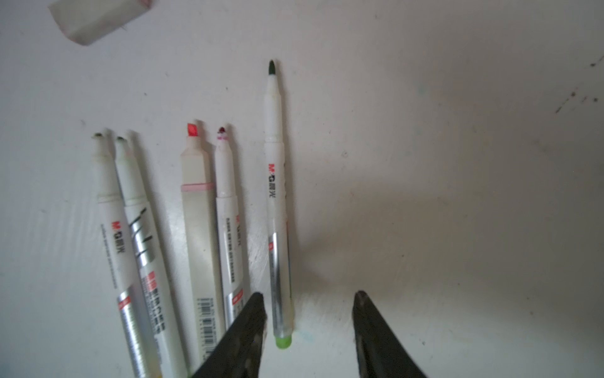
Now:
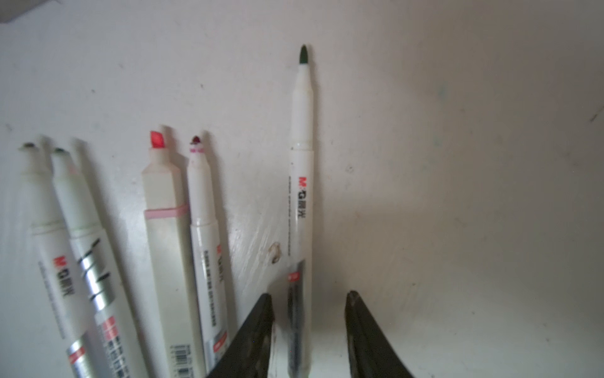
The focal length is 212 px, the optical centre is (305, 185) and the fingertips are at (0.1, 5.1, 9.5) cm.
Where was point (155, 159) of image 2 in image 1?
[190, 145]
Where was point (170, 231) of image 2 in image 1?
[200, 202]
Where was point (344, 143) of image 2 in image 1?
[339, 133]
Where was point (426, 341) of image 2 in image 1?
[416, 309]
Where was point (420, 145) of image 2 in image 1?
[404, 134]
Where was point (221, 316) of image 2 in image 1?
[238, 274]
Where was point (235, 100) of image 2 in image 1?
[251, 99]
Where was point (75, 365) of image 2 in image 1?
[122, 311]
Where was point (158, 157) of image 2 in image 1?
[192, 143]
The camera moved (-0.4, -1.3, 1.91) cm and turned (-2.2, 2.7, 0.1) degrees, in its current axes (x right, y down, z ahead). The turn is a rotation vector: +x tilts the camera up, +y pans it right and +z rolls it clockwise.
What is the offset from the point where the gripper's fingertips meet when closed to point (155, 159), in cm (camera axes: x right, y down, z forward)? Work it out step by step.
Match in image 1: (190, 145)
Lens distortion: small
With the camera's turn undone = (190, 145) rotated by (2.2, -2.7, -0.1) degrees = (176, 135)
Disparity in y = 135 − 159 = -24 px
Pixels from centre = 135 − 185 = -50 px
Depth = (focal length × move down − pixels from centre × move ahead) ÷ disparity = (212 × (-1.3) − (-50) × 1.91) ÷ (-24) = (-275.6 − (-95.5)) ÷ (-24) = -180.1 ÷ (-24) = 7.5 cm
Right of the camera = (x − centre x) × depth ÷ focal length = (155 − 305) × 7.5 ÷ 212 = -5.3 cm
Down from the camera = (y − centre y) × depth ÷ focal length = (159 − 185) × 7.5 ÷ 212 = -0.9 cm
From the fingertips = (right, down, depth) − fingertips = (-5.3, -0.9, 7.5) − (0.1, 5.1, 9.5) = (-5.4, -6.0, -2.0) cm
Between the fingers? no
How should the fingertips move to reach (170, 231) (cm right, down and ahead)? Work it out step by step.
Match in image 1: (200, 202)
Lens distortion: small
With the camera's turn undone = (200, 202) rotated by (2.2, -2.7, -0.1) degrees = (188, 194)
Disparity in y = 194 − 231 = -37 px
Pixels from centre = 194 − 185 = 9 px
Depth = (focal length × move down − pixels from centre × move ahead) ÷ disparity = (212 × (-1.3) − 9 × 1.91) ÷ (-37) = (-275.6 − 17.19) ÷ (-37) = -292.79 ÷ (-37) = 7.9 cm
Right of the camera = (x − centre x) × depth ÷ focal length = (170 − 305) × 7.9 ÷ 212 = -5.0 cm
Down from the camera = (y − centre y) × depth ÷ focal length = (231 − 185) × 7.9 ÷ 212 = 1.7 cm
From the fingertips = (right, down, depth) − fingertips = (-5.0, 1.7, 7.9) − (0.1, 5.1, 9.5) = (-5.1, -3.4, -1.6) cm
Between the fingers? no
